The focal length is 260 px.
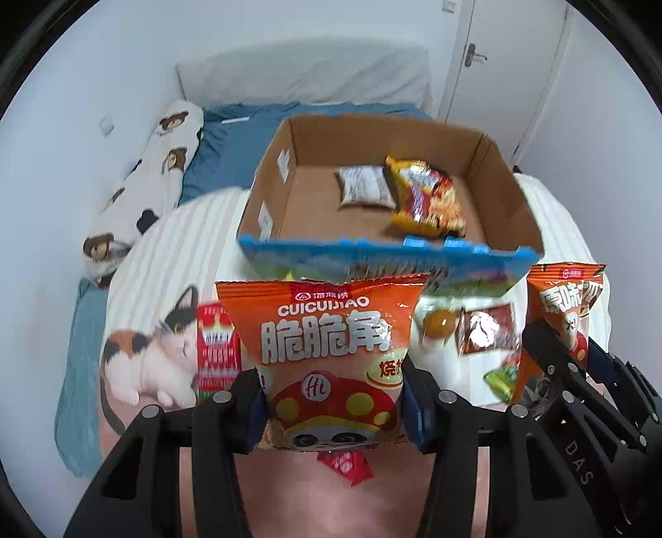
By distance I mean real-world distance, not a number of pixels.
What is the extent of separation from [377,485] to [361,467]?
0.034 meters

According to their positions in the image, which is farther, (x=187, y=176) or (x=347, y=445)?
(x=187, y=176)

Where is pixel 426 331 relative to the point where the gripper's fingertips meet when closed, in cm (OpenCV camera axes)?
(11.5, 2.5, 16.4)

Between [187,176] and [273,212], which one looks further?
[187,176]

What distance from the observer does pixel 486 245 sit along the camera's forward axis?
34.1 cm

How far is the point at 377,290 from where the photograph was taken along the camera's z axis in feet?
0.306

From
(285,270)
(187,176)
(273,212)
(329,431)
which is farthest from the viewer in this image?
(187,176)

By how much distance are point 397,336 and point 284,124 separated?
1.237 feet

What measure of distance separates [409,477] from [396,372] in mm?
251

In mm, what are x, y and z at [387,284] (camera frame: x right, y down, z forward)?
(21, 1, 95)

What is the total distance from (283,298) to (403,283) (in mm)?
46

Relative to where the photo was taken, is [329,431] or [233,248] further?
[233,248]

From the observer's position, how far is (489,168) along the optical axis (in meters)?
0.324

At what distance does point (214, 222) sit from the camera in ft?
1.206

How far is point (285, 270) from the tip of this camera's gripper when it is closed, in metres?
0.165

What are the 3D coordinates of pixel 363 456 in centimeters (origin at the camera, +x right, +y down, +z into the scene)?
(3.5, 19.9, 24.1)

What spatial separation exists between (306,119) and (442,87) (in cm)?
159.9

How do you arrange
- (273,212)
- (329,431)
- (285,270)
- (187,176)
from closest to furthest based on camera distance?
(329,431), (285,270), (273,212), (187,176)

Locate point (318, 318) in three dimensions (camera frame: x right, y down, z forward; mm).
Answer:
(-5, 13, 89)

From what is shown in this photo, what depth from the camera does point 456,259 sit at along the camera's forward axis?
0.230m

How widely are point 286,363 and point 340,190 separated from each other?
360 millimetres

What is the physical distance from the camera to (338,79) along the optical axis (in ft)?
3.833

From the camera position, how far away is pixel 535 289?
3.98 inches

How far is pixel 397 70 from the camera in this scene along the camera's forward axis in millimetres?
1105

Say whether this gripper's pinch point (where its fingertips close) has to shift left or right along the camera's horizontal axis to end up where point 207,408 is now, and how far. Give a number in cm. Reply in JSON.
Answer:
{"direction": "left", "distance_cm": 4.1}

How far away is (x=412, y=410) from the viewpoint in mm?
76

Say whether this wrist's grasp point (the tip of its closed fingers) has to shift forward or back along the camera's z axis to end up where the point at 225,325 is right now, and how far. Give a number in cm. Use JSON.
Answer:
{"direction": "forward", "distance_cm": 15.4}
